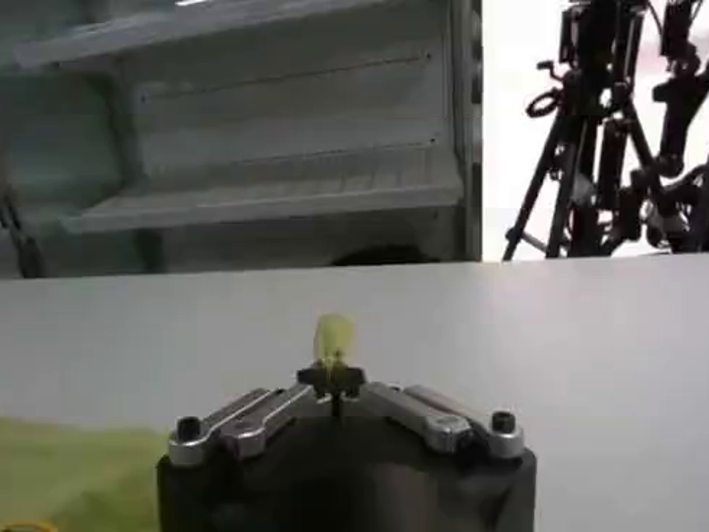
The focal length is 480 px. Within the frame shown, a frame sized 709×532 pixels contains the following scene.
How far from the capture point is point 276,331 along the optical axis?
38.7 centimetres

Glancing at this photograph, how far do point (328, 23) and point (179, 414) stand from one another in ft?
3.579

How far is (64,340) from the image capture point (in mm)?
414

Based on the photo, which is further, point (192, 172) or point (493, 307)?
point (192, 172)

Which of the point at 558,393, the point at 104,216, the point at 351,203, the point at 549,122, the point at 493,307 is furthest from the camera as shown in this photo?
the point at 549,122

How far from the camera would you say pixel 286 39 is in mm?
1182

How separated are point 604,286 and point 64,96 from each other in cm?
122.4

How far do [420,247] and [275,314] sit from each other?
92.7 centimetres

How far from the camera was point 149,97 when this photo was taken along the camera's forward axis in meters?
1.289

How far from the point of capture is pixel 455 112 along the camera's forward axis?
118.3 centimetres

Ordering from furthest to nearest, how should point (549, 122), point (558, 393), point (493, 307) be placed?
point (549, 122) → point (493, 307) → point (558, 393)

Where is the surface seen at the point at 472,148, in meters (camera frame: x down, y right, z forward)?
(-0.187, 0.187, 0.780)

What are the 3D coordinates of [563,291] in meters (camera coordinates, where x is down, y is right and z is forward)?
(0.021, 0.168, 0.397)

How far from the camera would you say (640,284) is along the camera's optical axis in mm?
393

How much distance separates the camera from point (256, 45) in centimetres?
119.8

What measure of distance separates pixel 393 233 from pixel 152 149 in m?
0.731

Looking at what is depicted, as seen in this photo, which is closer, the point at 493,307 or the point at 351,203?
the point at 493,307

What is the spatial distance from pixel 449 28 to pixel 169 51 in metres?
0.714

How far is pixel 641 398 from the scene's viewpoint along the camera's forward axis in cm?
27.9

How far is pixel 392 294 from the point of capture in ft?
1.388

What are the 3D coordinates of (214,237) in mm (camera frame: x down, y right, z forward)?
(-83, -415, 1387)

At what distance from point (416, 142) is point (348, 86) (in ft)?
0.726

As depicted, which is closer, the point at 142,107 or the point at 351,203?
the point at 351,203
